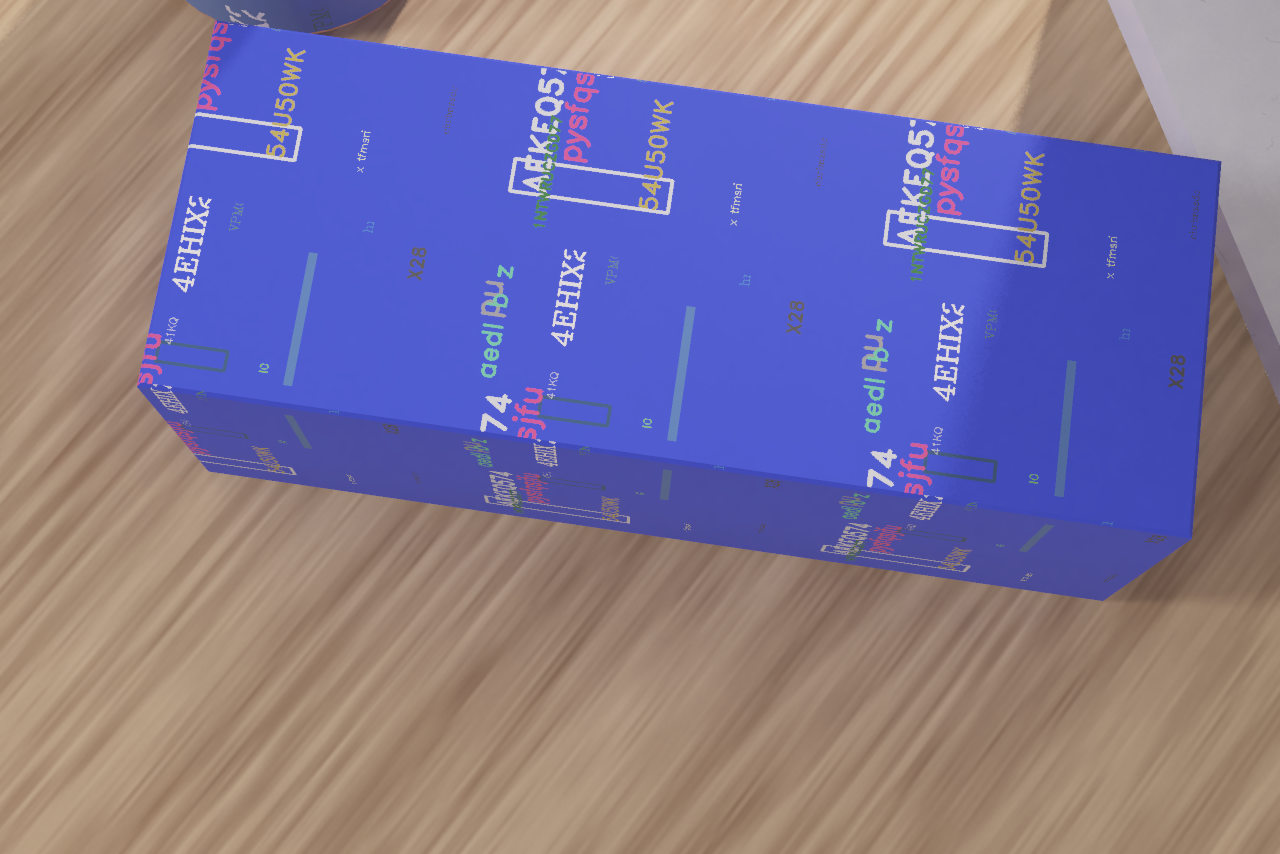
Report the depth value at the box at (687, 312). 39.1 cm
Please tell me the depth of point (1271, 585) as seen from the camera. 45.4 cm
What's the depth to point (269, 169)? 39.7 cm
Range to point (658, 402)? 38.6 cm
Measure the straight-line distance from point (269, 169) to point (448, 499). 8.8 cm
